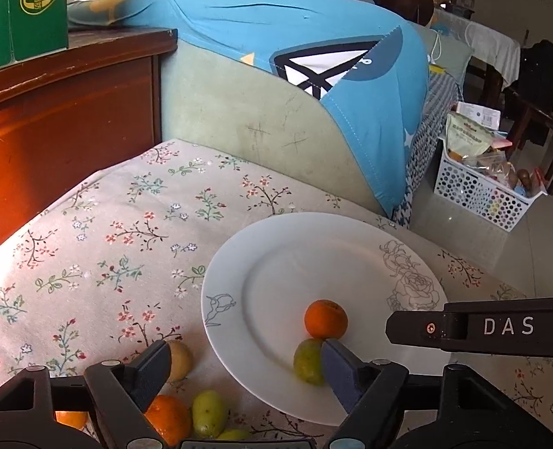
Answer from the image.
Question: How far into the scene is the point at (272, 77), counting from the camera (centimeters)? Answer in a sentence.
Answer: The z-distance from the camera to the point at (272, 77) is 35.5 cm.

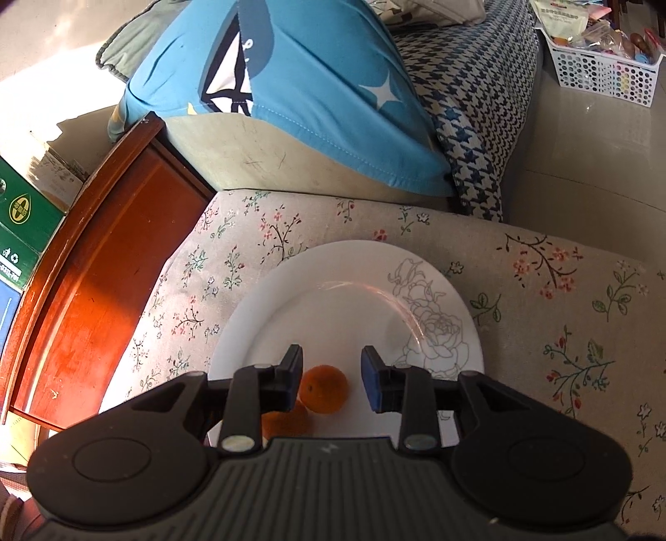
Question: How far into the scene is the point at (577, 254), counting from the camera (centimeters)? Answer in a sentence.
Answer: The z-distance from the camera to the point at (577, 254) is 14.6 cm.

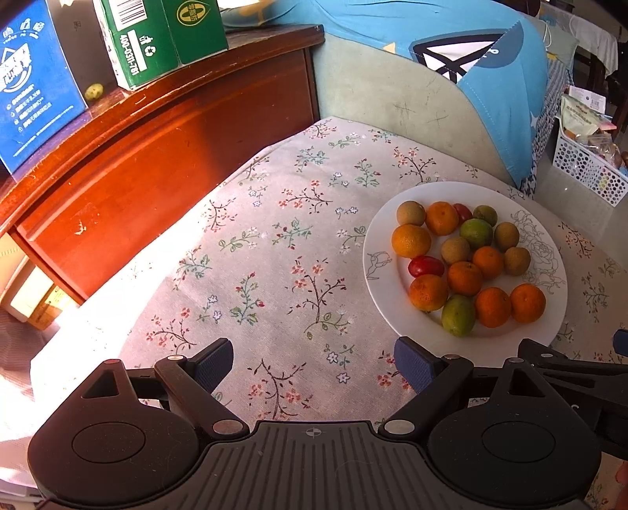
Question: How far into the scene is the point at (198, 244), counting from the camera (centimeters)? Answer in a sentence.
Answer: The z-distance from the camera to the point at (198, 244) is 30.7 cm.

